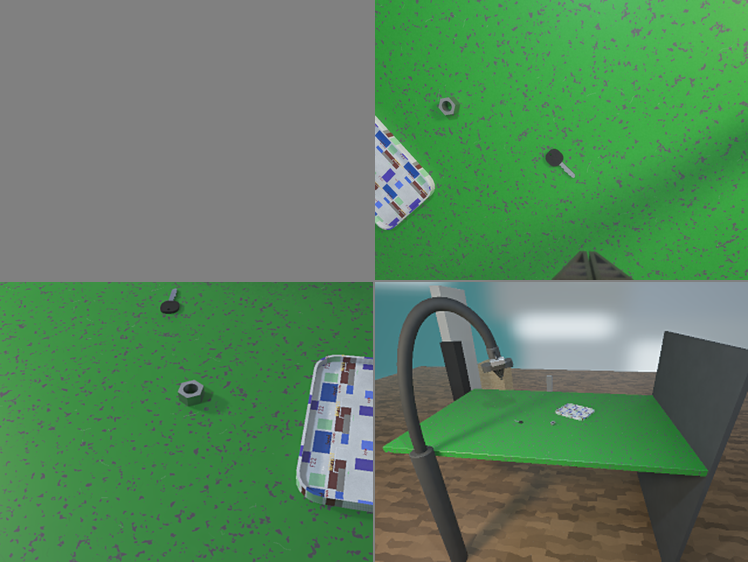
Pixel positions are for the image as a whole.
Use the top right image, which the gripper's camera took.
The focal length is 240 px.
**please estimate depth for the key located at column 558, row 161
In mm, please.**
approx. 375 mm

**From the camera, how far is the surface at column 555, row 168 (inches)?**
approx. 15.1 in

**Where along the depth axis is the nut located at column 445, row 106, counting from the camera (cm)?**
approx. 38.3 cm

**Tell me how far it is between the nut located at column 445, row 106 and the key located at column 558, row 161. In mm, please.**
approx. 197 mm

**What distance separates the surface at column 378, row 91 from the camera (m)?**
approx. 0.405 m

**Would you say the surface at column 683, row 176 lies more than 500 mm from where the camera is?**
nope

